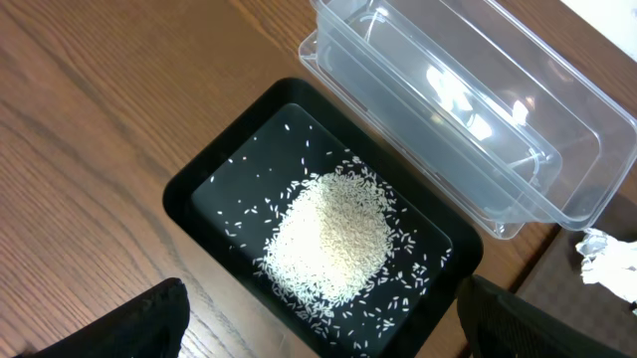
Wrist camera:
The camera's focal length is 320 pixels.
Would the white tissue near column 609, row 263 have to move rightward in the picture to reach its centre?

no

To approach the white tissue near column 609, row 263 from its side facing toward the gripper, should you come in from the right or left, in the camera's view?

left

